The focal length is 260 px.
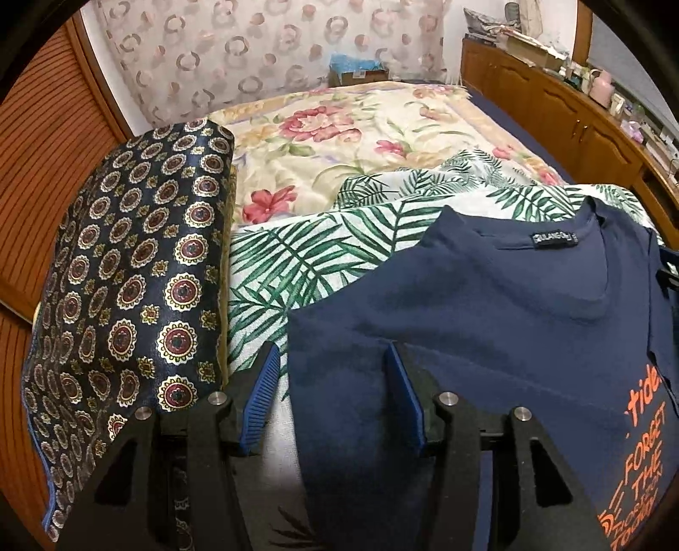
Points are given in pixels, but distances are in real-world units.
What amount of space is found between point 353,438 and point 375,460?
0.54 inches

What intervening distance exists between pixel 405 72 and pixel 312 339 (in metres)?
1.91

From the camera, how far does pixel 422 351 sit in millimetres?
113

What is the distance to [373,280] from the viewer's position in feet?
0.43

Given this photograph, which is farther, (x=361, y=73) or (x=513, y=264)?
(x=361, y=73)

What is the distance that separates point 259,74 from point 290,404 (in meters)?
1.78

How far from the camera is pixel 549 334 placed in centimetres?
10.7

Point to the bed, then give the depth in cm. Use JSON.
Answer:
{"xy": [340, 140], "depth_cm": 65.0}

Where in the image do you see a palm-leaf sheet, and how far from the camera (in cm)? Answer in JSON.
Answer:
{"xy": [306, 254], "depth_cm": 14.8}

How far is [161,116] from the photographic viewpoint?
1.19 metres

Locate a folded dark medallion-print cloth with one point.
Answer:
[127,263]

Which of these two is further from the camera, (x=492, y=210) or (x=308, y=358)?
(x=492, y=210)

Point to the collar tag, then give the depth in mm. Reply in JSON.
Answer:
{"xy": [554, 238], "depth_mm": 135}

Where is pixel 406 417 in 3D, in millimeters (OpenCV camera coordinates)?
(23, 42, 73)

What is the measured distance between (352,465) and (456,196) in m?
0.17

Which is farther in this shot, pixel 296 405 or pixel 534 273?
pixel 534 273

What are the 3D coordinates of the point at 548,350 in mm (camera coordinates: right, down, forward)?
(116, 35, 103)

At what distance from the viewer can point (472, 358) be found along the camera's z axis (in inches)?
4.24

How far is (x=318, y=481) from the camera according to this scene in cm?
8.7

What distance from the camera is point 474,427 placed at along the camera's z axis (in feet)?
0.18

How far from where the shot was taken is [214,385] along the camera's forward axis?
0.10 m
